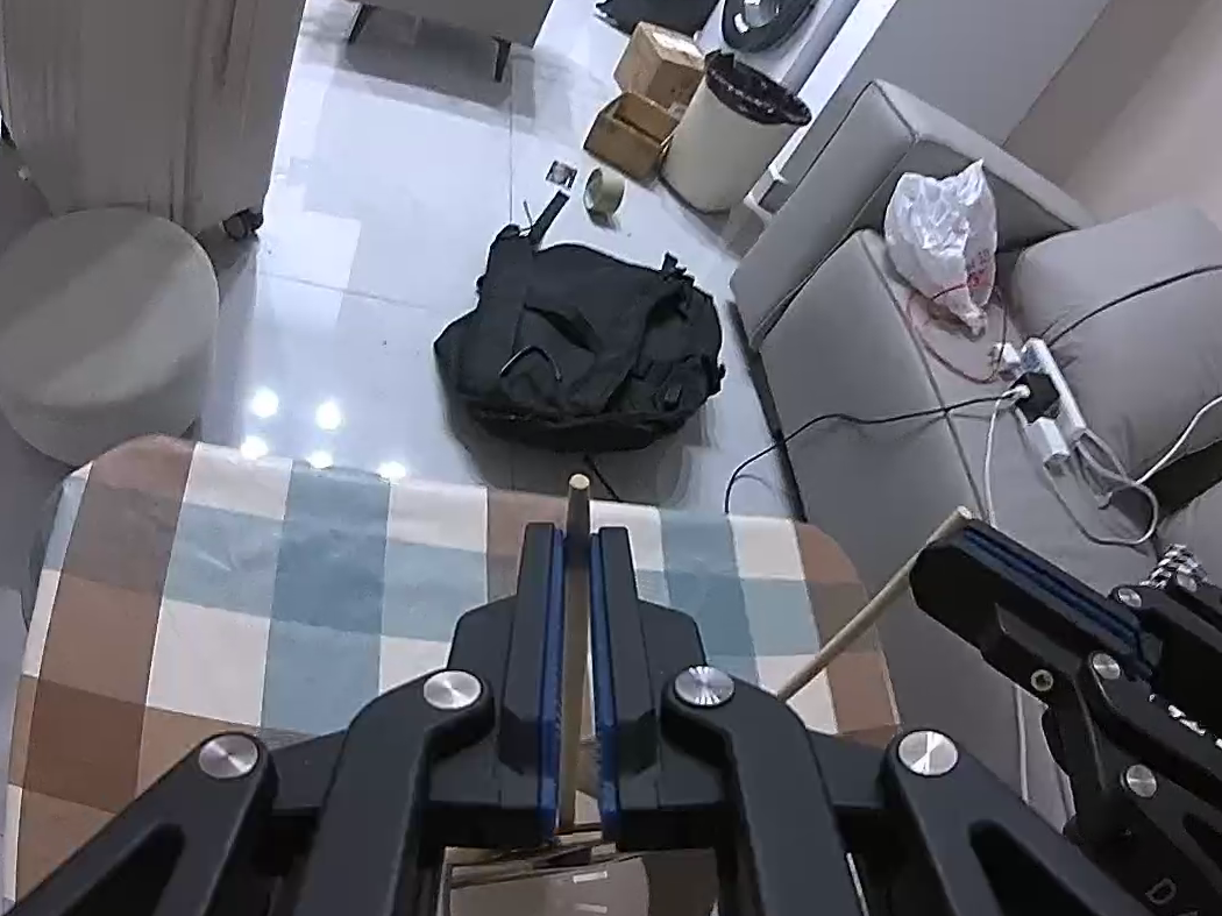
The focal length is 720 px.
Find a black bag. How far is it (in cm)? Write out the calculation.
Location: (583, 348)
Edges: (470, 310), (719, 388)
Size in the image = sqrt((719 - 470)^2 + (388 - 310)^2) = 261 px
Real size: about 37.0 cm
Depth = focal length * real size / size in the image = 720 * 37.0 / 261 = 102.1 cm
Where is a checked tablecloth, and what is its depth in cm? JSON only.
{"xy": [293, 605], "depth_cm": 36.5}
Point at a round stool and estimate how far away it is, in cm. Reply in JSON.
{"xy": [94, 326], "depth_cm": 58.4}
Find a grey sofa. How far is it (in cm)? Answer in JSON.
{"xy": [1098, 370], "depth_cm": 83.2}
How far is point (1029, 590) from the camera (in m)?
0.115
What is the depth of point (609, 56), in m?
1.901
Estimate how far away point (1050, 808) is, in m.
0.479
